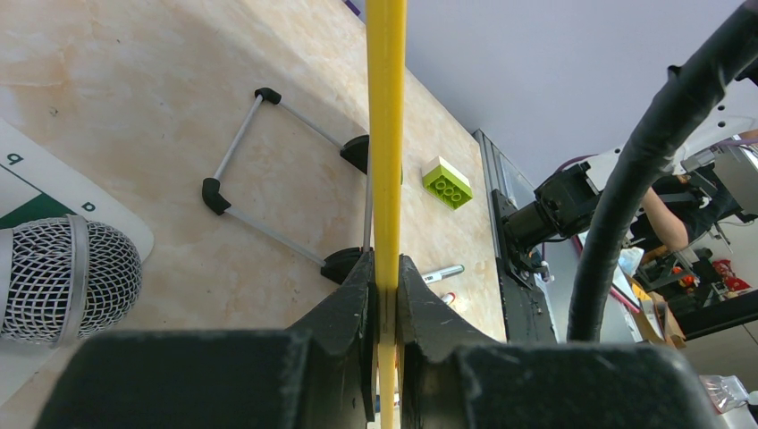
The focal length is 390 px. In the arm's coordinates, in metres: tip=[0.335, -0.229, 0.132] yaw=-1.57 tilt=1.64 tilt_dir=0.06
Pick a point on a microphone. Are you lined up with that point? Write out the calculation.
Microphone: at (70, 258)
Going straight down, the gripper lands at: (245, 366)
Error right in the picture ≈ -0.094 m
Error up in the picture ≈ -0.004 m
Picture right, in the arm's axes = (cos(yaw), sin(yaw)) = (cos(-1.57), sin(-1.57)) = (0.001, -1.000)
Picture up, in the arm's axes = (-sin(yaw), cos(yaw)) = (1.000, 0.001)
Move = error right × picture right + error up × picture up = -0.094 × (0.001, -1.000) + (-0.004) × (1.000, 0.001) = (-0.004, 0.094) m
Goal = tip + move = (0.335, -0.229) + (-0.004, 0.094) = (0.331, -0.135) m
Length of the move = √((-0.004)² + 0.094²) = 0.094 m
Lined up (within 0.02 m)? 0.094 ≥ 0.02, so no
